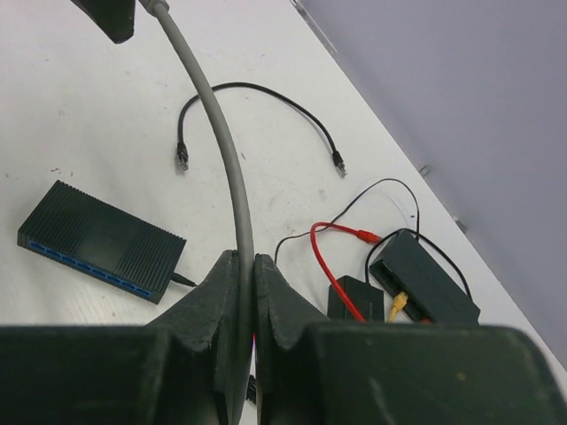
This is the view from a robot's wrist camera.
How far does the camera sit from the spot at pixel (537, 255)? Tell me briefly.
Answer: 66 centimeters.
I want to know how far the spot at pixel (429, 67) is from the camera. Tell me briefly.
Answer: I'd estimate 71 centimeters.
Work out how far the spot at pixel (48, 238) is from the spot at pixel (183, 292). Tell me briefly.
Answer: Just about 14 centimeters.
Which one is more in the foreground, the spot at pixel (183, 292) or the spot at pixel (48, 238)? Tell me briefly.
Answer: the spot at pixel (48, 238)
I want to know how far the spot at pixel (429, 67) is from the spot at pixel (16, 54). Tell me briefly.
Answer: Close to 65 centimeters.
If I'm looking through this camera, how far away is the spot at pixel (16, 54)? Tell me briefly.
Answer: Depth: 43 centimeters.
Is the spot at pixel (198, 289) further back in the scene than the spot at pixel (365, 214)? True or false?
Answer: False
